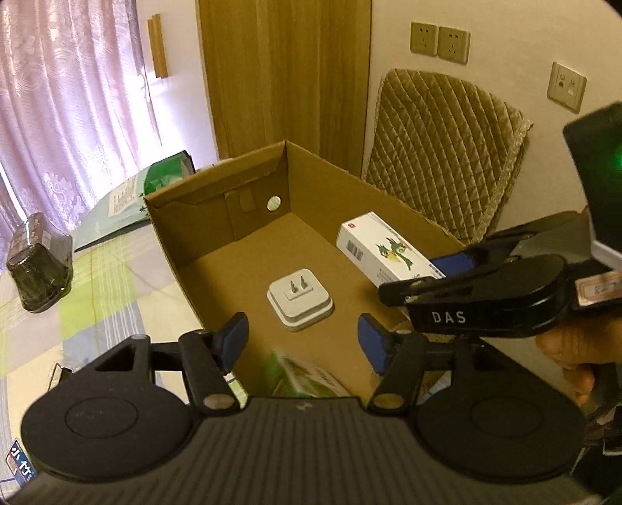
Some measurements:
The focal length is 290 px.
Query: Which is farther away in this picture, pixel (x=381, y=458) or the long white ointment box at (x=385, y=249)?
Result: The long white ointment box at (x=385, y=249).
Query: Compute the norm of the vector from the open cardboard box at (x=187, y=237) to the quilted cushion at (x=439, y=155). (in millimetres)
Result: Approx. 597 millimetres.
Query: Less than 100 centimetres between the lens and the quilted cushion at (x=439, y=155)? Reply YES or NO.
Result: YES.
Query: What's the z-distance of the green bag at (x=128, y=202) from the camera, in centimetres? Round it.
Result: Approx. 45 centimetres.
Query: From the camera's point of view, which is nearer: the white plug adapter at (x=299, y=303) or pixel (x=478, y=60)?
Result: The white plug adapter at (x=299, y=303).
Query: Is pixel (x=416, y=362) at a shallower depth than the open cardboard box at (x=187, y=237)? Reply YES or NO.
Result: YES.
